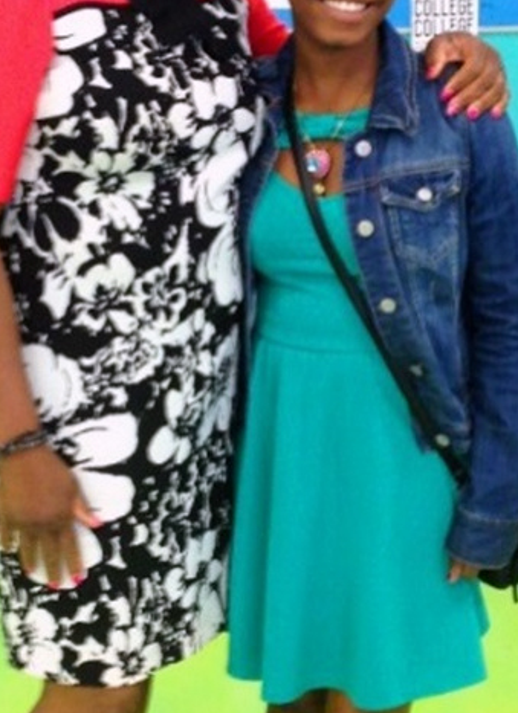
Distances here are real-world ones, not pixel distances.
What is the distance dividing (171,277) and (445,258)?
0.30 metres

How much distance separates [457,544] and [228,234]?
0.44 metres

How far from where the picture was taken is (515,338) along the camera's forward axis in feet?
6.14

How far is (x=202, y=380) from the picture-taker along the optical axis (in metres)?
1.88

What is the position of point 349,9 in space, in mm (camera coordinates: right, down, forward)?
(98, -376, 1809)

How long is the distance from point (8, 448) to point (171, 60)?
0.45 metres

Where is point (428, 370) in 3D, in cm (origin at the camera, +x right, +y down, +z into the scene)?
(19, 2, 185)

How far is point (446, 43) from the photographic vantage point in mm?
1897

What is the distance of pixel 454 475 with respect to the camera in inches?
75.1

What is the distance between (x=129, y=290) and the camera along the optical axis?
70.7 inches

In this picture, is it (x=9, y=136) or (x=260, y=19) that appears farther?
(x=260, y=19)

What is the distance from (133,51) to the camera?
1.74 m

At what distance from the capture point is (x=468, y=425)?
1.89 m

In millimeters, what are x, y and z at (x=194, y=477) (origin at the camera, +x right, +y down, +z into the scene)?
(-74, 139, 1915)

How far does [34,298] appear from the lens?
179 centimetres

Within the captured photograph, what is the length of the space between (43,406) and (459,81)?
22.9 inches

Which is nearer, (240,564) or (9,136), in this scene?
(9,136)

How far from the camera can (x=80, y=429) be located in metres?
1.82

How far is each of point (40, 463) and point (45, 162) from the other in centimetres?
32

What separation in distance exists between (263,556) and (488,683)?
48.7 inches
